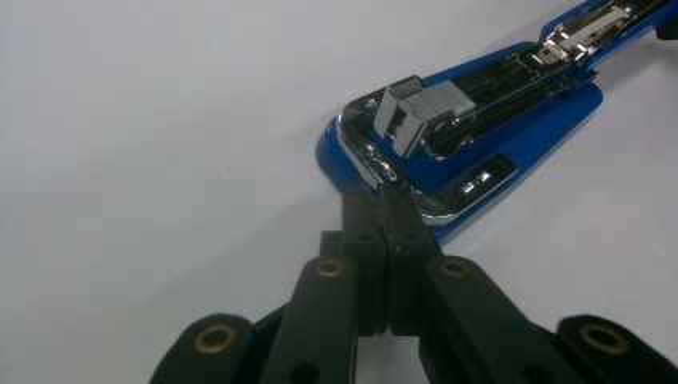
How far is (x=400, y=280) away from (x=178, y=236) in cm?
7.0

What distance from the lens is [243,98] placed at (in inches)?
5.39

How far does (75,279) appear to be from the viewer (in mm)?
94

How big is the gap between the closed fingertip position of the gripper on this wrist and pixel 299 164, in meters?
0.032

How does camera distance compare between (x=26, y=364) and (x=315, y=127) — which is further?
(x=315, y=127)

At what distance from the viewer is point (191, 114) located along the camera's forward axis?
12.9 cm

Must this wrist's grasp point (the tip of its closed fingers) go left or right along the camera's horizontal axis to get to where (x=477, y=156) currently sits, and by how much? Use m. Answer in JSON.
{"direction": "right", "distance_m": 0.038}

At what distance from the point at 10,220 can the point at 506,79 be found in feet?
0.530

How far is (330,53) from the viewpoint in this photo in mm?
159

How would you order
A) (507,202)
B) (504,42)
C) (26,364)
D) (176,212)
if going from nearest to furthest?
(26,364) → (176,212) → (507,202) → (504,42)

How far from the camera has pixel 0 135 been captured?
11.3 centimetres

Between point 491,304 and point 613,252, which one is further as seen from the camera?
point 613,252

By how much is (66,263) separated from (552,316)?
147 mm

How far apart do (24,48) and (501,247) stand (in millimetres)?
192

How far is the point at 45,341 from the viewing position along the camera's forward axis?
0.283 feet

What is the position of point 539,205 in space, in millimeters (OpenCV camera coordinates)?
(77, 5, 133)

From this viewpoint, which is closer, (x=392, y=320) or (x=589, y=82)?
(x=392, y=320)

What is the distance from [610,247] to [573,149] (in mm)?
46

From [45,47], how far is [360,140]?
0.129 m

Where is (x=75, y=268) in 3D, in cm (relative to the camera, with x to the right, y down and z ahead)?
(-7.3, 2.1, 9.6)

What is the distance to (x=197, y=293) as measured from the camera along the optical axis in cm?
9.7

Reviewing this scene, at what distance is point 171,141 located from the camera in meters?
0.121

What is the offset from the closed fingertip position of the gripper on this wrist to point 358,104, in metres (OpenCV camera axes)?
(-0.003, -0.038, 0.006)

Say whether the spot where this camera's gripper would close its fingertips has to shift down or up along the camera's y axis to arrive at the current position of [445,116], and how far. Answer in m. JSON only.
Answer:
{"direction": "up", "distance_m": 0.029}

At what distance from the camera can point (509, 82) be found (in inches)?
4.71

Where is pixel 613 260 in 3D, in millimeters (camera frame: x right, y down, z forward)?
(100, 25, 125)

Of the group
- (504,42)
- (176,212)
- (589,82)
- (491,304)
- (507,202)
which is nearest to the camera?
(491,304)
